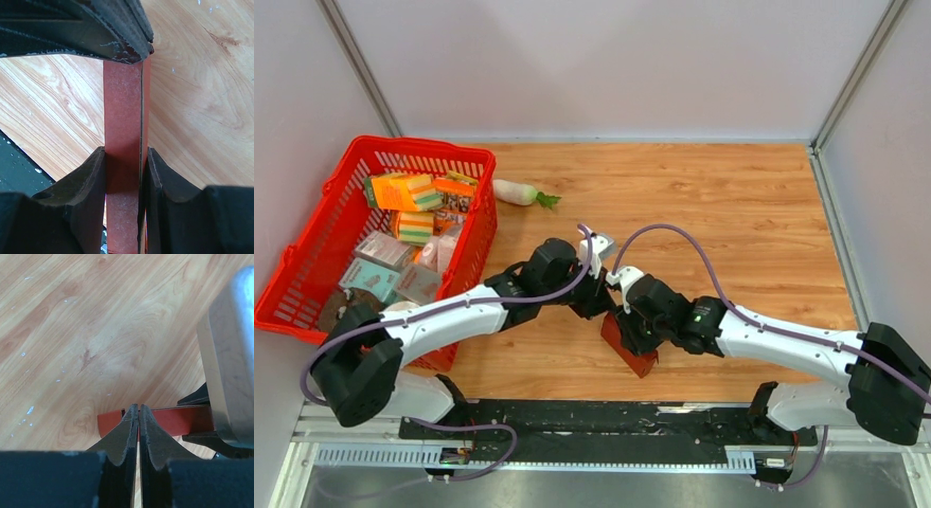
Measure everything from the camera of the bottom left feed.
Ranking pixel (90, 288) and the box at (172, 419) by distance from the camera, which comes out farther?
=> pixel (90, 288)
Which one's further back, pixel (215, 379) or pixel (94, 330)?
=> pixel (94, 330)
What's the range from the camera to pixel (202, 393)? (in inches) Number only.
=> 6.5
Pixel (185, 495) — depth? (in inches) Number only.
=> 1.2
